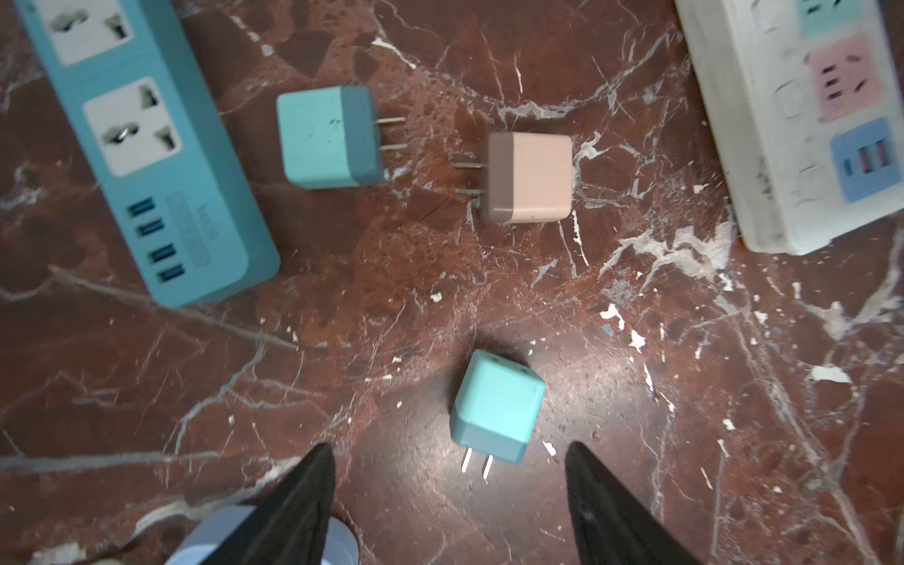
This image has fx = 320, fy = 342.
Nudge the teal power strip a little rightward in the picture: are the light-blue square socket block at x=500, y=393 and the teal power strip then closer together or further apart? closer together
If someone slid the teal power strip farther out on the gripper's same side, would it move left or right as seen by the camera? left
With scissors working down from the picture's top, which of the plug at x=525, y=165 or the teal power strip do they reach first? the teal power strip
